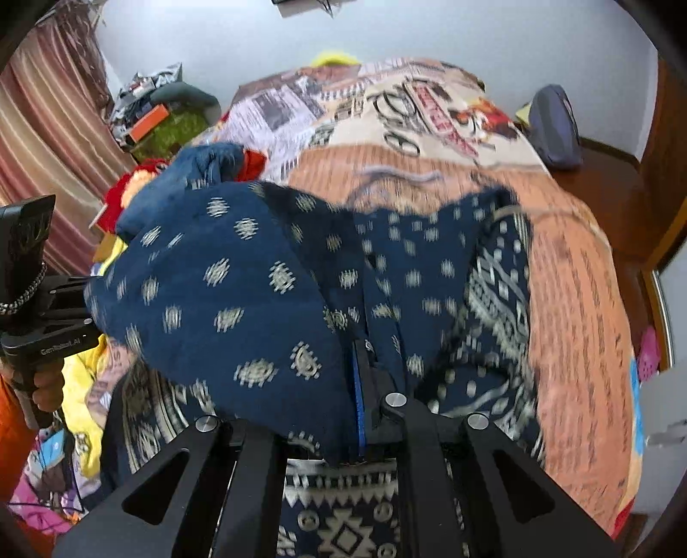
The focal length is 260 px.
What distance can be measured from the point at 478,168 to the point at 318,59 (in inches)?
53.96

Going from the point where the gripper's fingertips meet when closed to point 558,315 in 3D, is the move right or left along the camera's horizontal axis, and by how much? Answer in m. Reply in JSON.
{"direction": "right", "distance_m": 0.190}

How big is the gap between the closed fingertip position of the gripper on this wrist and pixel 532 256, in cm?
21.2

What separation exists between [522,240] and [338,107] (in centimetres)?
51.4

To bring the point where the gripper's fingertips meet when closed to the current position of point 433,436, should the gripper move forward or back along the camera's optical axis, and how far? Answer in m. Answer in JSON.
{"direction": "back", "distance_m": 0.068}

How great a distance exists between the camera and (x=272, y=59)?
3.662ft

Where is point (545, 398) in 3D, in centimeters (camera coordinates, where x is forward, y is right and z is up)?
(13.9, 15.7, -8.6)

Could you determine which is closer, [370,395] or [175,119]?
[370,395]

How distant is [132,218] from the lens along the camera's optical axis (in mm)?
353

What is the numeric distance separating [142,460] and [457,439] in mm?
216

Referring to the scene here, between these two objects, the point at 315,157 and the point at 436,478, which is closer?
the point at 436,478

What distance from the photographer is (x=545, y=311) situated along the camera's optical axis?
17.5 centimetres

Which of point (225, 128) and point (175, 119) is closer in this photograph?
point (225, 128)

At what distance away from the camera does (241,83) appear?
4.174ft

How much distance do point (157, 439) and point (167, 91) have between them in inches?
73.95

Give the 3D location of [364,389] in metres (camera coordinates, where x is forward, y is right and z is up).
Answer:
(0.084, 0.009, -0.035)

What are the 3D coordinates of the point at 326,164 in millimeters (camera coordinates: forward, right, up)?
(339, -13, 165)

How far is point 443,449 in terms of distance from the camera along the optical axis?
2.47 inches

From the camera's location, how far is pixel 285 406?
0.07 meters

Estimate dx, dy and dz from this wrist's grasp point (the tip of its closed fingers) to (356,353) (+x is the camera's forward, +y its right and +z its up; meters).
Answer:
(-0.027, 0.007, 0.010)

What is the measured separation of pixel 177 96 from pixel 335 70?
1.29m

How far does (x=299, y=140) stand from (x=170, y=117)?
1.51 metres

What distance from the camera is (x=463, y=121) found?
40.8cm

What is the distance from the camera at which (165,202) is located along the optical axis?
0.35 metres

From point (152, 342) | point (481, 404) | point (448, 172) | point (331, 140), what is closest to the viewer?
point (152, 342)

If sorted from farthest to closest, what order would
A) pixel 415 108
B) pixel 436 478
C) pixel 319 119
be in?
pixel 319 119
pixel 415 108
pixel 436 478

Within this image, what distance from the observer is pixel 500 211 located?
0.22m
